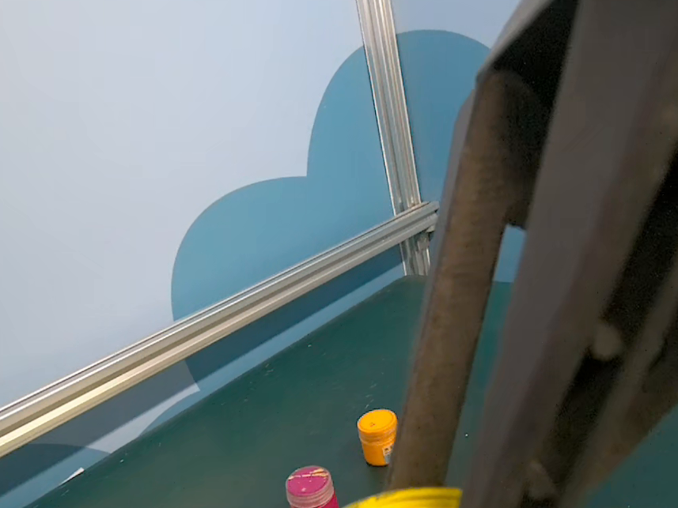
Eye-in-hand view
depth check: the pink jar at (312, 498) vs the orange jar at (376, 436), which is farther Farther: the orange jar
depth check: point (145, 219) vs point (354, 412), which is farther Farther: point (145, 219)
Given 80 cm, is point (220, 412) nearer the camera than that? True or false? true
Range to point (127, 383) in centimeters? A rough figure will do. 54 cm from the camera.
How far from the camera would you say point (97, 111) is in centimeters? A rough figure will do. Its depth is about 57 cm.
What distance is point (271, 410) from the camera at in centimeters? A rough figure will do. Approximately 53 cm.
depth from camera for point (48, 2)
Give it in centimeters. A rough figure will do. Approximately 54 cm.
